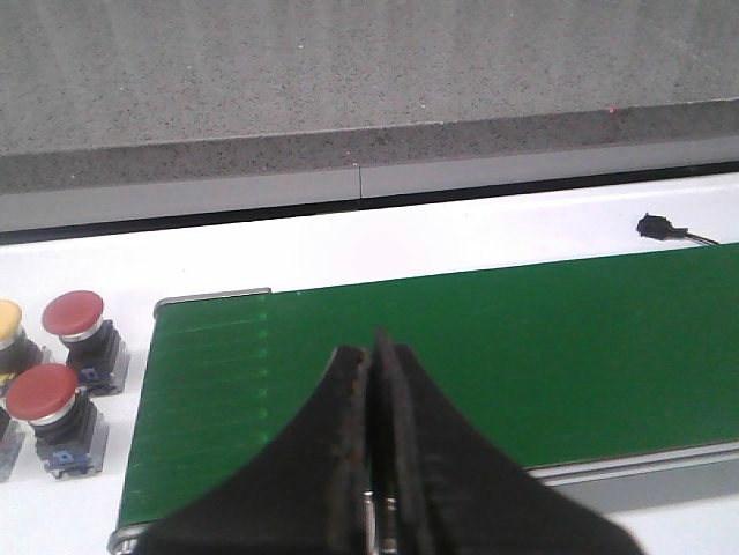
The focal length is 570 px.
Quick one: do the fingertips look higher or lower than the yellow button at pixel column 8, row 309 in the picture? In the picture, the fingertips appear lower than the yellow button at pixel column 8, row 309.
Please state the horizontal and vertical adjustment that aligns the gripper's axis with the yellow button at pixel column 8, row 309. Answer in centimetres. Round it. Go 24 cm to the left and 10 cm down.
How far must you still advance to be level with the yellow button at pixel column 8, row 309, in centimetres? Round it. Close to 25 cm.
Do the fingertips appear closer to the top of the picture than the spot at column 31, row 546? Yes.
